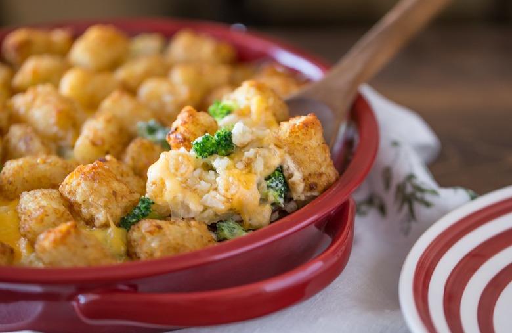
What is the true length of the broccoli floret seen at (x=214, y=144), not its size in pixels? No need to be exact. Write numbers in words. Seventeen millimetres.
